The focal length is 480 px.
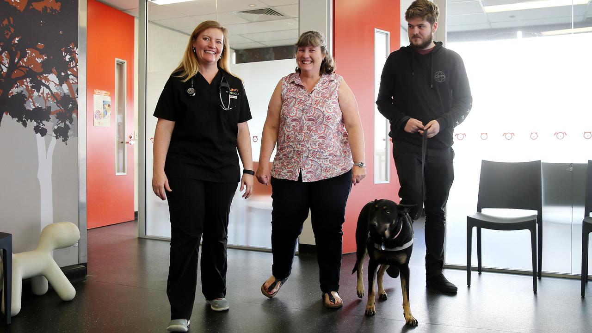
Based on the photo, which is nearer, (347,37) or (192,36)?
(192,36)

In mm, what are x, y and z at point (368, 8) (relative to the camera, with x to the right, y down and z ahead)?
(678, -1474, 4441)

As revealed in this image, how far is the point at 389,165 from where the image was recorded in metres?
4.71

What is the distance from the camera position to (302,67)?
262 centimetres

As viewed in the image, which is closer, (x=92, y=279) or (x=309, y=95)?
(x=309, y=95)

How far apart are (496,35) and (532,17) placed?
27cm

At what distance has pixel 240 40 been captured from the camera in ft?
14.6

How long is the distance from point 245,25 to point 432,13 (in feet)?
6.83

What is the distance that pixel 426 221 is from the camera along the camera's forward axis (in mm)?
3143

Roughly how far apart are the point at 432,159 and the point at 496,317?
3.20ft

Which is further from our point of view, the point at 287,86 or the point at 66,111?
the point at 66,111

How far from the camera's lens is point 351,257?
4207 mm

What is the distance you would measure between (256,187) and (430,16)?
2.33 metres

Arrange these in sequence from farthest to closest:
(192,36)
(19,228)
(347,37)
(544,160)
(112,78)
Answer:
(112,78), (347,37), (544,160), (19,228), (192,36)

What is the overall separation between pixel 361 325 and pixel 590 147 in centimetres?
226

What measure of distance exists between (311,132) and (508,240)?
2.05 metres

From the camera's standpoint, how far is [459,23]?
12.3 ft

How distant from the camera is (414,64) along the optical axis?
299 centimetres

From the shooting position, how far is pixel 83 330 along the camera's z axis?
92.7 inches

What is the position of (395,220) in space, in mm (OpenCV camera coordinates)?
(489, 264, 2340)

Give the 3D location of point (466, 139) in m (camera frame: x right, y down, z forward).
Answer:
(1.36, -0.22, 3.80)

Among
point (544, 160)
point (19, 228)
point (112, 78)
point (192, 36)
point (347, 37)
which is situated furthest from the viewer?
point (112, 78)

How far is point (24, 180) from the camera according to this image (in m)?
3.01
